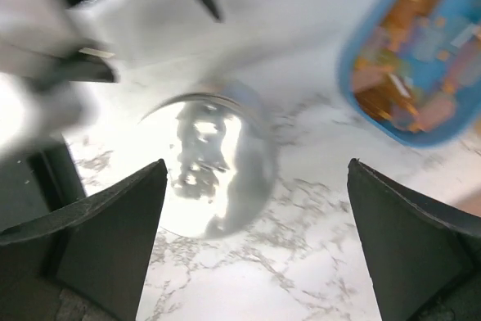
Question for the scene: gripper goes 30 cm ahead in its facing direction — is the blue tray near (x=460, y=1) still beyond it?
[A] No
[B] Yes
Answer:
[A]
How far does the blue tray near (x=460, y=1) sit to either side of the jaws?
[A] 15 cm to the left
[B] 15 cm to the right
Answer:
[B]
